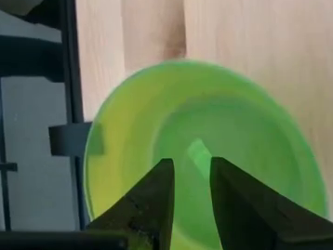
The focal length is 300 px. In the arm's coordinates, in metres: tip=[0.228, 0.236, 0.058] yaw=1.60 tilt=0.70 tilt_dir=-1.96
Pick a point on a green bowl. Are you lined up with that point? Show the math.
Green bowl: at (207, 135)
Spot straight below the gripper: (247, 146)
Gap right in the picture ≈ -0.022 m
Gap up in the picture ≈ 0.004 m
Picture right, in the arm's axes = (cos(yaw), sin(yaw)) = (cos(1.60), sin(1.60)) = (-0.029, 1.000)
Picture up, in the arm's axes = (-sin(yaw), cos(yaw)) = (-1.000, -0.029)
Move = gap right · picture right + gap up · picture up = -0.022 · (-0.029, 1.000) + 0.004 · (-1.000, -0.029) = (-0.003, -0.022) m
Target = tip + move = (0.228, 0.236) + (-0.003, -0.022) = (0.225, 0.214) m
Length of the move = √((-0.003)² + (-0.022)²) = 0.022 m
Lined up (within 0.02 m)? 0.022 ≥ 0.02, so no
